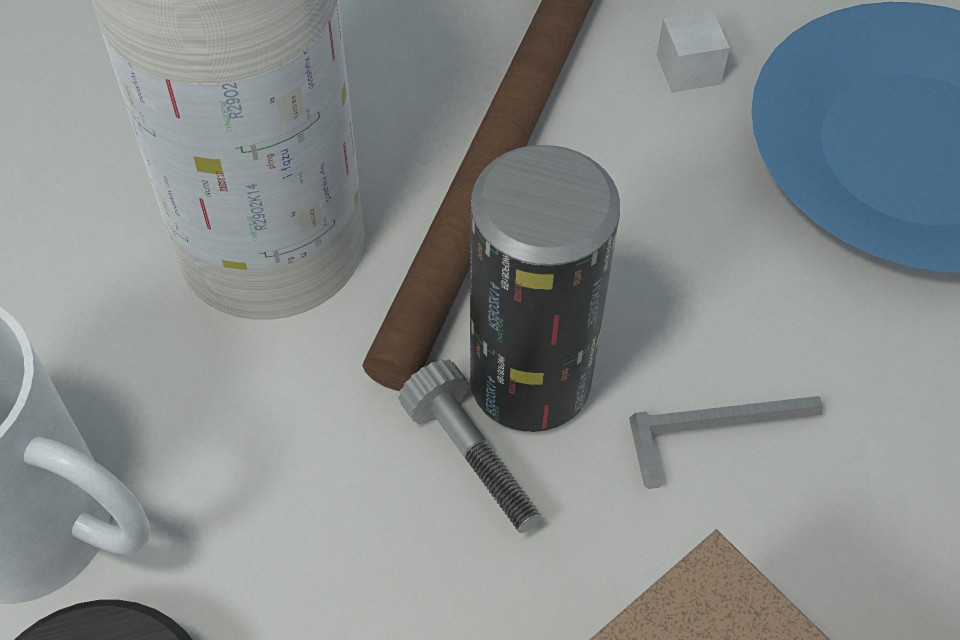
Input: Camera-to-cube at (692, 51) range?
Output: approximately 64.0 centimeters
Input: From the camera, how far is the bolt at (443, 405)?
Output: approximately 54.0 centimeters
Input: Range to pixel (878, 43)?
Output: approximately 66.5 centimeters
Input: How far is the hex key at (704, 420) from me, looking through this camera?
Output: approximately 55.2 centimeters
Input: the depth at the mug at (42, 500)?
Output: approximately 46.7 centimeters
Input: Which sits in front relative to the camera, pixel (568, 577) or pixel (386, 238)?
Output: pixel (568, 577)
Input: Determine the distance from the mug at (42, 500) to the cube at (692, 51).
Output: approximately 37.2 centimeters
Input: What distance separates pixel (121, 129) from the camera?
Output: approximately 64.4 centimeters
